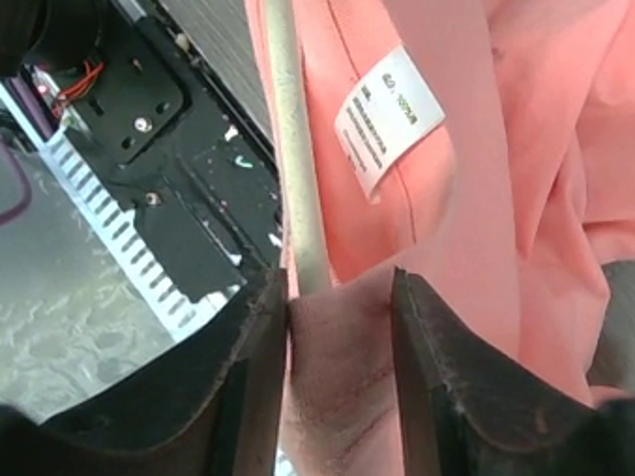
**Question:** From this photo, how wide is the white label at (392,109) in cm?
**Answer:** Something like 3 centimeters.

